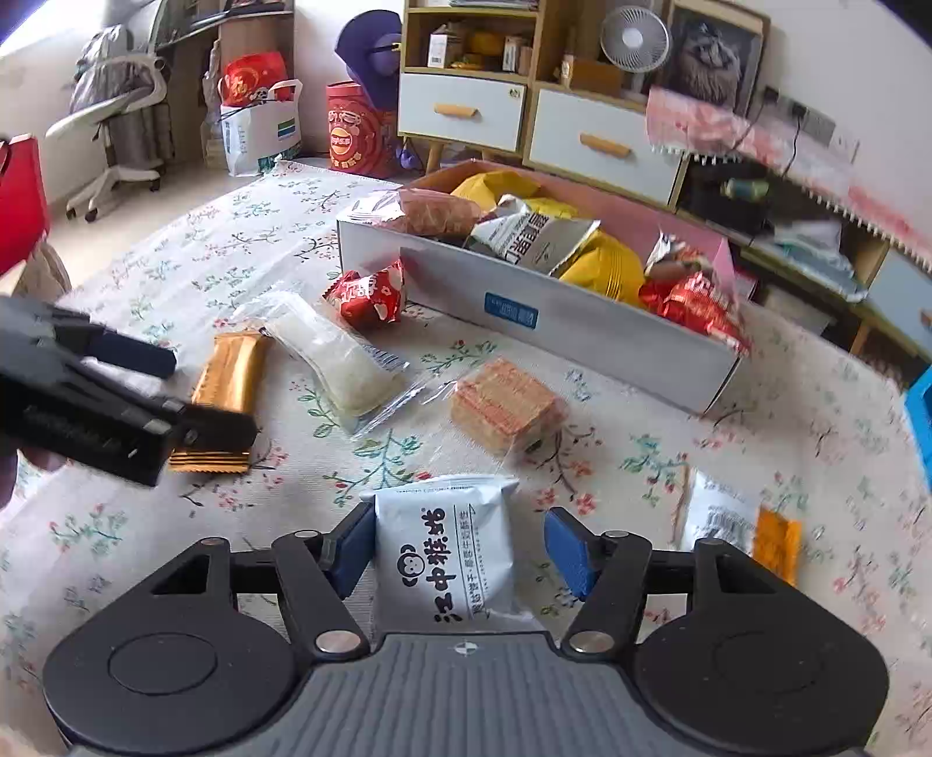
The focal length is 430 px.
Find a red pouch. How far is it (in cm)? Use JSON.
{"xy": [370, 300], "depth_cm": 22.1}
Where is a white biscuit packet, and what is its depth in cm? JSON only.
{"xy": [444, 561], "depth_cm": 12.4}
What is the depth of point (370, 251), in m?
0.25
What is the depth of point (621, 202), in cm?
33.3
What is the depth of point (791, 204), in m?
0.71
